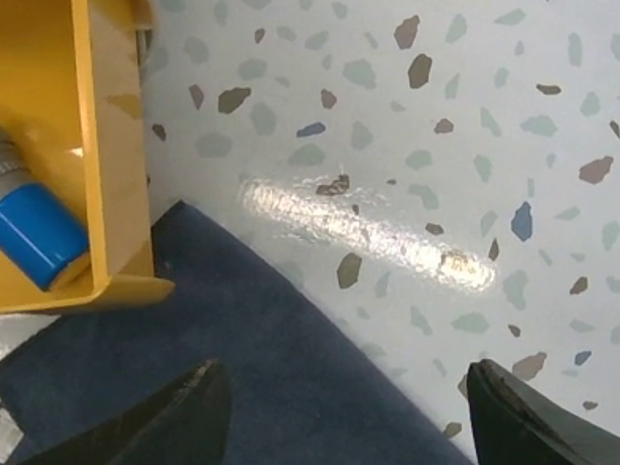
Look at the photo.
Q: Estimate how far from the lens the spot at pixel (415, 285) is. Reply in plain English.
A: The spot at pixel (415, 285) lies at roughly 344mm from the camera.
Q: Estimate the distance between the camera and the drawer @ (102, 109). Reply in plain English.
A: From where the picture was taken, the drawer @ (102, 109) is about 194mm away.
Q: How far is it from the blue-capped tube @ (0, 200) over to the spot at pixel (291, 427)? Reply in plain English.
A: distance from the blue-capped tube @ (0, 200) to the spot at pixel (291, 427) is roughly 180mm
